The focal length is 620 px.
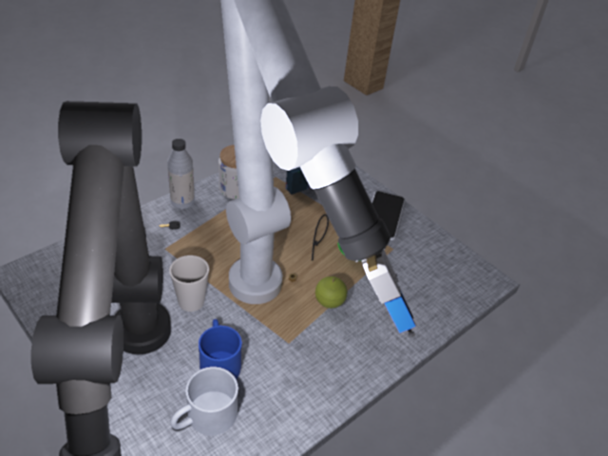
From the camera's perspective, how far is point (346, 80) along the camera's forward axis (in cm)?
352.7

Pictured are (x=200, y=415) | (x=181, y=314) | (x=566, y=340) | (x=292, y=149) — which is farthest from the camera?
(x=566, y=340)

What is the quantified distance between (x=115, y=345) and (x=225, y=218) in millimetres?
711

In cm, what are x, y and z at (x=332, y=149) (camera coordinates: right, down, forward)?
(3.6, -9.6, 76.3)

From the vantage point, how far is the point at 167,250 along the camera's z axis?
1.355 meters

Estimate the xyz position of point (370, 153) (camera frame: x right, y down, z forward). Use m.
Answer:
(0.326, -0.368, 3.064)

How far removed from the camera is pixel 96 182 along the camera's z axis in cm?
77.4

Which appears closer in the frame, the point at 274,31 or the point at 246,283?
the point at 274,31

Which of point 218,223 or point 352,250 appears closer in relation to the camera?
point 352,250

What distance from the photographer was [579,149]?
3239 mm

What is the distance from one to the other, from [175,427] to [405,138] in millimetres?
2418

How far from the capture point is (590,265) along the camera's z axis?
261.1 cm

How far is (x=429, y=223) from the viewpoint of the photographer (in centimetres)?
149.0

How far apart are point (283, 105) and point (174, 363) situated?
0.610m

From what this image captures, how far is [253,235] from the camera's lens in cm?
112.7

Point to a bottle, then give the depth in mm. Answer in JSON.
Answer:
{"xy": [180, 176], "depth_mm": 1390}

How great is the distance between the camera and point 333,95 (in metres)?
0.764

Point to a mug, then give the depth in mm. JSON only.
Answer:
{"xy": [209, 396], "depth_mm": 1101}

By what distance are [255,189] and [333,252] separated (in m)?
0.354
